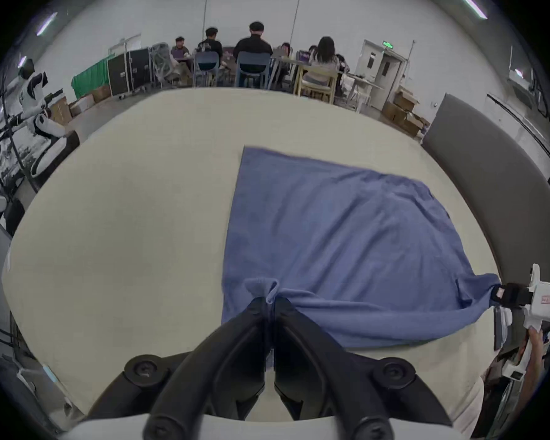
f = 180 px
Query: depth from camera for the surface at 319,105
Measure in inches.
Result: 35.6 in.
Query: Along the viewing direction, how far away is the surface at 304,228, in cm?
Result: 29.9 cm.
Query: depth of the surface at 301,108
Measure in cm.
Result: 77.9 cm.
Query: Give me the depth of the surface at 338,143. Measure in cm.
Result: 56.8 cm.
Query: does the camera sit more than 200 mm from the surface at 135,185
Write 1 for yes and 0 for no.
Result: 1
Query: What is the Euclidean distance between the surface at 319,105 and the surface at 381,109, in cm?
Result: 586.6 cm.
